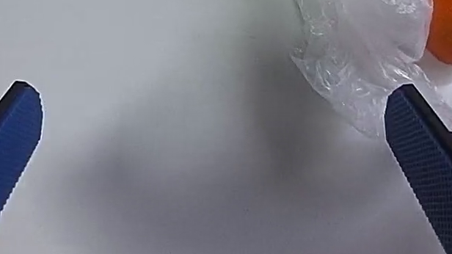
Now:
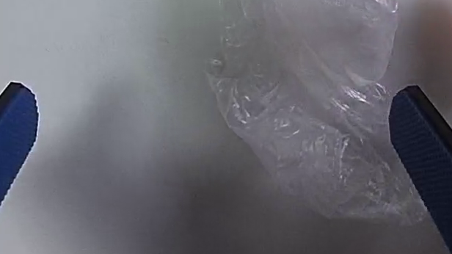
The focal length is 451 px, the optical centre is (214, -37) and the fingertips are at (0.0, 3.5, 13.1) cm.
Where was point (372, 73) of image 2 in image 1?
[414, 53]
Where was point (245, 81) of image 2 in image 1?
[325, 60]
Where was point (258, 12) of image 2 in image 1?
[332, 10]
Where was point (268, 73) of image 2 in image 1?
[341, 55]
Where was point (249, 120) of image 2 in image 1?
[331, 87]
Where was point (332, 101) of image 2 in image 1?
[387, 79]
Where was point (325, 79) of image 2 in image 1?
[382, 58]
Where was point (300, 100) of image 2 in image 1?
[365, 74]
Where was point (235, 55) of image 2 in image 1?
[317, 41]
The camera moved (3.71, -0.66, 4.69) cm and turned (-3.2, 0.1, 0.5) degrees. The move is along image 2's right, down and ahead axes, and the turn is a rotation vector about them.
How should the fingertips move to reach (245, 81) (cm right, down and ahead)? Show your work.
Match in image 1: (325, 60)
Lens distortion: small
Corrected for the turn = (325, 60) rotated by (3.2, -0.1, -0.5) degrees = (324, 33)
Parallax in x = 324 - 245 = 79 px
Pixels from centre = 324 - 214 = 110 px
Depth = (focal length × move right - pixels from centre × move ahead) / parallax = (451 × 3.71 - 110 × 4.69) / 79 = (1673.21 - 515.9) / 79 = 1157.31 / 79 = 14.6 cm
Right of the camera = (x - centre x) × depth / focal length = (245 - 214) × 14.6 / 451 = 1.0 cm
Down from the camera = (y - centre y) × depth / focal length = (81 - (-37)) × 14.6 / 451 = 3.8 cm
From the fingertips = (right, down, depth) - fingertips = (1.0, 3.8, 14.6) - (0.0, 3.5, 13.1) = (1.0, 0.3, 1.5) cm
Is that point where the fingertips would close? maybe
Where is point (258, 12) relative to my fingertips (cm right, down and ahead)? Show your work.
Match in image 1: (332, 10)
Lens distortion: small
Corrected for the turn = (332, 10) rotated by (3.2, -0.1, -0.5) degrees = (331, -16)
Parallax in x = 331 - 258 = 73 px
Pixels from centre = 331 - 214 = 117 px
Depth = (focal length × move right - pixels from centre × move ahead) / parallax = (451 × 3.71 - 117 × 4.69) / 73 = (1673.21 - 548.73) / 73 = 1124.48 / 73 = 15.4 cm
Right of the camera = (x - centre x) × depth / focal length = (258 - 214) × 15.4 / 451 = 1.5 cm
Down from the camera = (y - centre y) × depth / focal length = (12 - (-37)) × 15.4 / 451 = 1.7 cm
From the fingertips = (right, down, depth) - fingertips = (1.5, 1.7, 15.4) - (0.0, 3.5, 13.1) = (1.5, -1.8, 2.3) cm
Is that point where the fingertips would close? no
